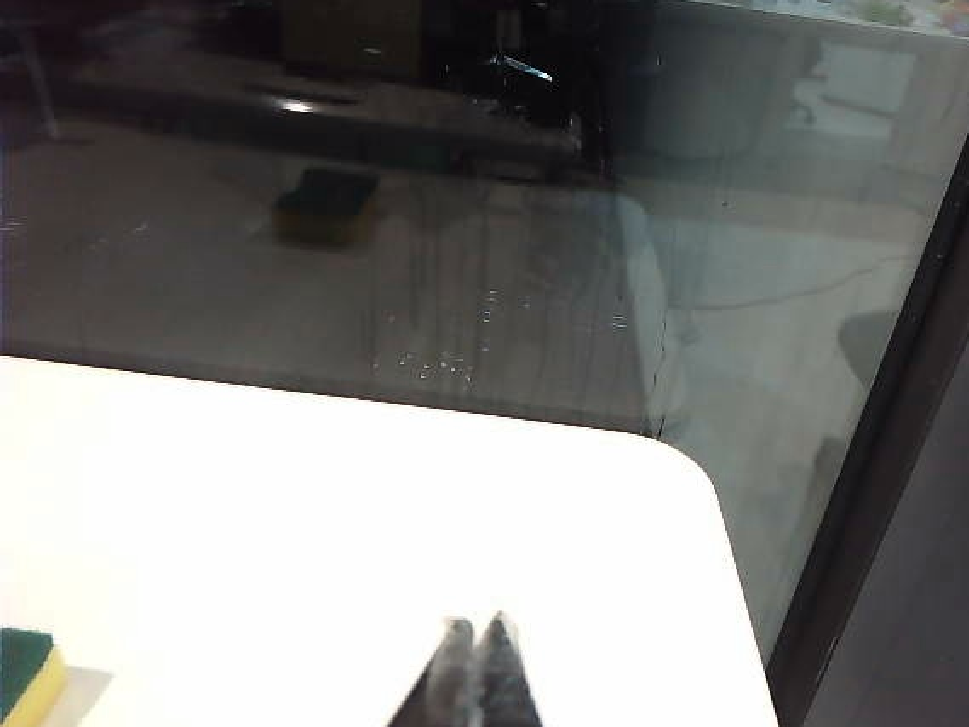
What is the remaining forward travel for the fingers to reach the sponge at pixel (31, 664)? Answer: about 10.3 cm
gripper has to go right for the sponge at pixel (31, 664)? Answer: no
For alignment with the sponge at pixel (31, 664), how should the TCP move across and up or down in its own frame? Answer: left: 17.9 cm, then down: 16.5 cm
